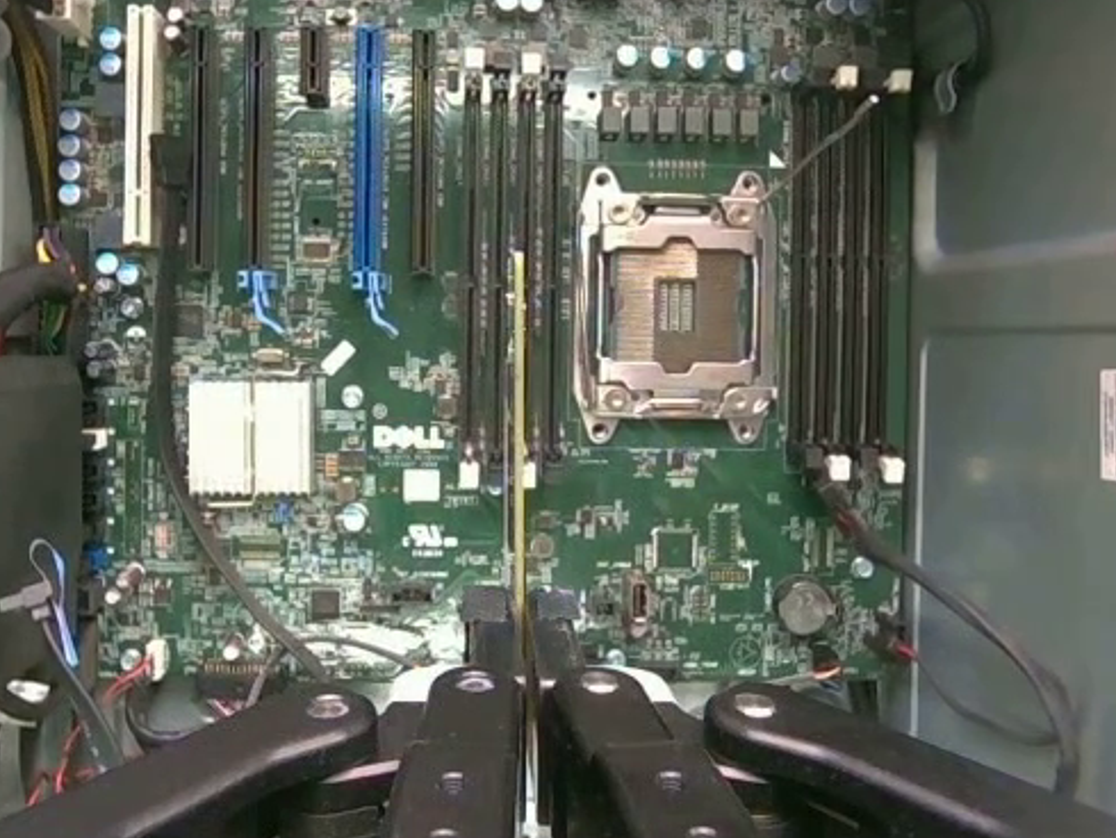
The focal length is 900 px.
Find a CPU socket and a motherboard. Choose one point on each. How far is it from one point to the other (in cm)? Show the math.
CPU socket: pixel (675, 267), depth ≈ 33.8 cm
Motherboard: pixel (529, 319), depth ≈ 33.6 cm
Difference in the image plane ≈ 5.8 cm
Depth difference = 33.8 - 33.6 = 0.2 cm
Distance = √(difference in the image plane² + depth difference²) = √(5.8² + 0.2²) = 5.8 cm
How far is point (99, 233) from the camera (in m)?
0.33
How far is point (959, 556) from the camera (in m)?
0.31
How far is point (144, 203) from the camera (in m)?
0.32
